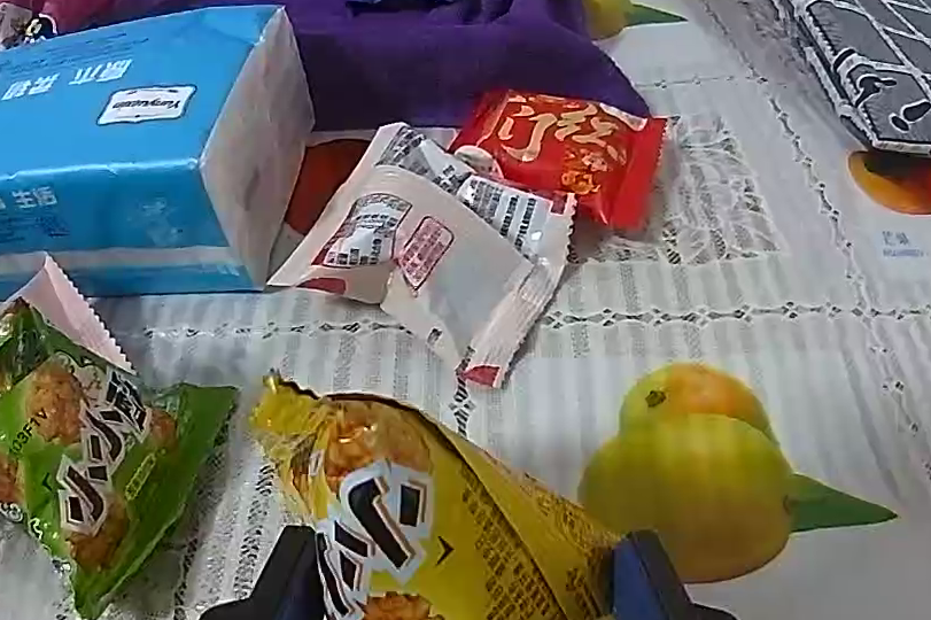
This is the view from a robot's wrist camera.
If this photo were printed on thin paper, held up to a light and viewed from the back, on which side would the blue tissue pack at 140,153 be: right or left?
right
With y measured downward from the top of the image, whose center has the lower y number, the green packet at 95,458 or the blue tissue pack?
the blue tissue pack
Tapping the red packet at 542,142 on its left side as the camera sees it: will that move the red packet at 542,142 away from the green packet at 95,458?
yes
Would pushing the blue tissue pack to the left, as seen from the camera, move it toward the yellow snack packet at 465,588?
no
